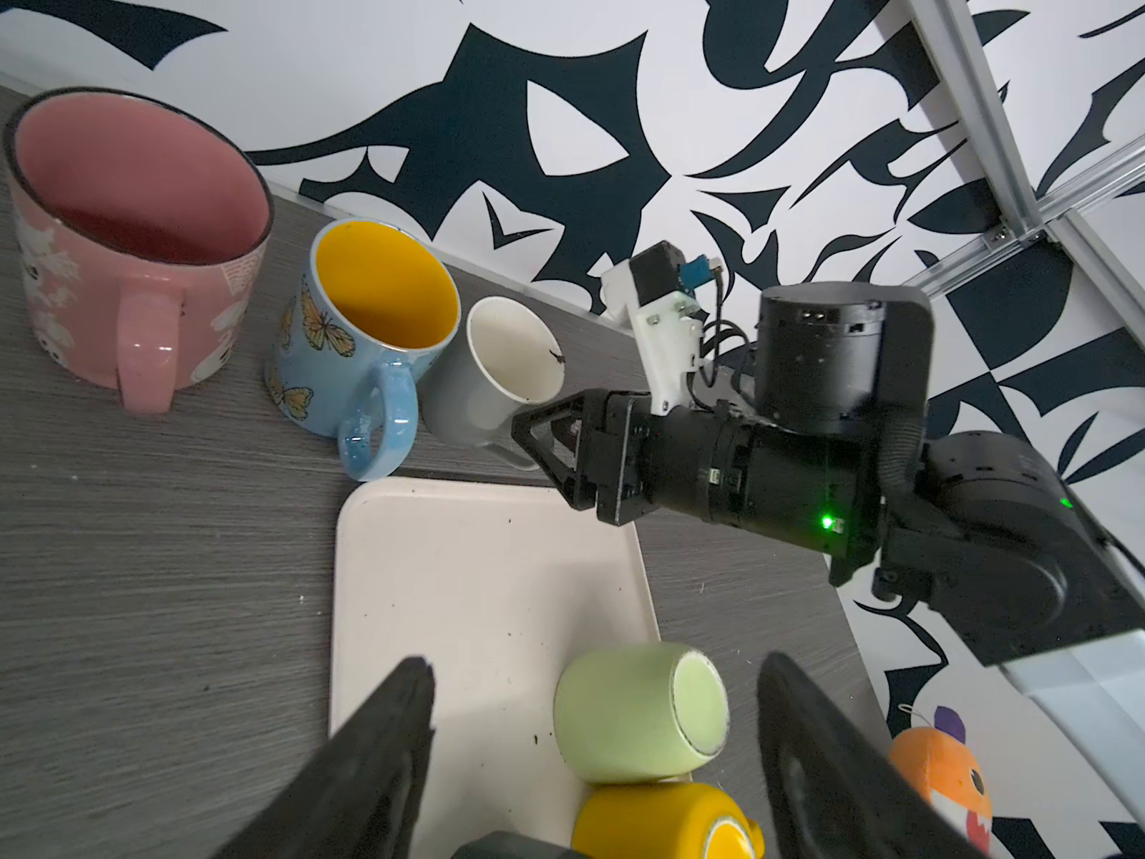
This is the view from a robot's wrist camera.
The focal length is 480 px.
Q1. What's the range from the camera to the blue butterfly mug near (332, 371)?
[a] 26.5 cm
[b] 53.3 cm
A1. [a]

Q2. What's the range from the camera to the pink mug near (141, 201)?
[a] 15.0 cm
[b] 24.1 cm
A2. [b]

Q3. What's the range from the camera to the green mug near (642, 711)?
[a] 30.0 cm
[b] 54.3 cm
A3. [a]

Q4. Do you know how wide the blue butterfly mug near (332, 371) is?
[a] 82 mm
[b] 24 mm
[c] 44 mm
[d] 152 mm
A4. [a]

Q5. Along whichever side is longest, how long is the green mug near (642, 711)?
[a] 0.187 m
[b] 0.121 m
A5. [b]

